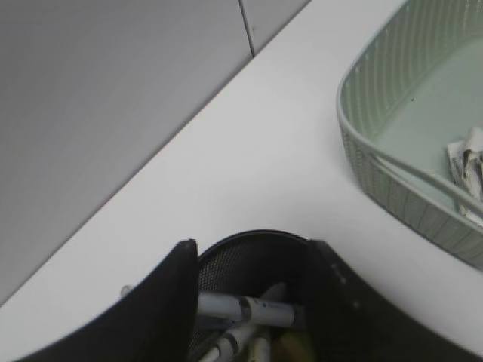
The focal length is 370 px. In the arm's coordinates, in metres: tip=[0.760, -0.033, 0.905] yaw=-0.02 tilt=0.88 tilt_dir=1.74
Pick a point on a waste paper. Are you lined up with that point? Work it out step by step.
Waste paper: pixel (469, 161)
Spot straight below the gripper: (270, 298)
Offset right in the image ≈ 0.116 m
Offset up in the image ≈ 0.087 m
Image right, in the arm's axes = (cos(yaw), sin(yaw)) = (cos(-0.02), sin(-0.02)) = (1.000, -0.020)
Image up, in the arm's axes = (-sin(yaw), cos(yaw)) = (0.020, 1.000)
Move = offset right × image right + offset up × image up = 0.116 × (1.000, -0.020) + 0.087 × (0.020, 1.000) = (0.118, 0.085) m
Target = tip + move = (0.760, -0.033) + (0.118, 0.085) = (0.878, 0.052) m
Length of the move = √(0.118² + 0.085²) = 0.145 m
Lined up (within 0.02 m)? 0.145 ≥ 0.02, so no
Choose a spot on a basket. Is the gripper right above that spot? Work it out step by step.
Basket: pixel (385, 189)
Spot straight below the gripper: (270, 298)
Offset right in the image ≈ 0.060 m
Offset up in the image ≈ 0.061 m
Image right, in the arm's axes = (cos(yaw), sin(yaw)) = (cos(-0.02), sin(-0.02)) = (1.000, -0.020)
Image up, in the arm's axes = (-sin(yaw), cos(yaw)) = (0.020, 1.000)
Move = offset right × image right + offset up × image up = 0.060 × (1.000, -0.020) + 0.061 × (0.020, 1.000) = (0.061, 0.060) m
Target = tip + move = (0.760, -0.033) + (0.061, 0.060) = (0.821, 0.027) m
Length of the move = √(0.061² + 0.060²) = 0.086 m
Lined up (within 0.02 m)? 0.086 ≥ 0.02, so no
